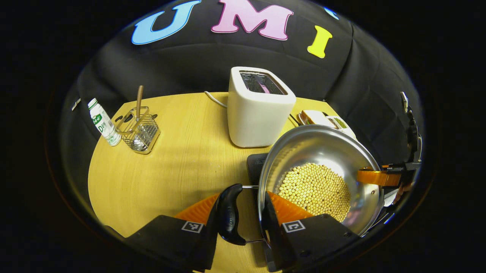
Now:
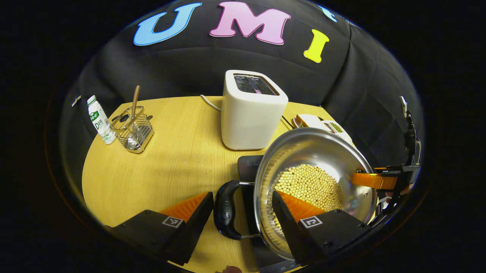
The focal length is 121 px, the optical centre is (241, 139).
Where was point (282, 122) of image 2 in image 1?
[289, 119]
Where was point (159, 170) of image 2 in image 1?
[168, 170]
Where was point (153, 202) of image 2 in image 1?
[164, 204]
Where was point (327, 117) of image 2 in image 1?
[331, 112]
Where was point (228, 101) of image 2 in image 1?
[235, 100]
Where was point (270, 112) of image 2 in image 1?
[278, 110]
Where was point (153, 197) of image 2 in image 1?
[164, 199]
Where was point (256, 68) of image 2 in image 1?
[260, 63]
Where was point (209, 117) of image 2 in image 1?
[215, 114]
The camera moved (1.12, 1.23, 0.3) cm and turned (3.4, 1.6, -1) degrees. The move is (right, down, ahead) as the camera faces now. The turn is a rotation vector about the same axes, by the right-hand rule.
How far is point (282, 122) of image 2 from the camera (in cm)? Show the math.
In image 1: (289, 119)
Lens distortion: small
With the camera's turn undone = (289, 119) rotated by (-3.4, -1.6, 1) degrees = (285, 127)
Shift in y = 127 - 122 = 5 px, too small to triangulate
Estimated depth ≈ 39.7 cm
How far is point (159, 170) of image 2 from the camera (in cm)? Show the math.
In image 1: (168, 170)
Lens distortion: too large to triangulate
Estimated depth ≈ 23.7 cm
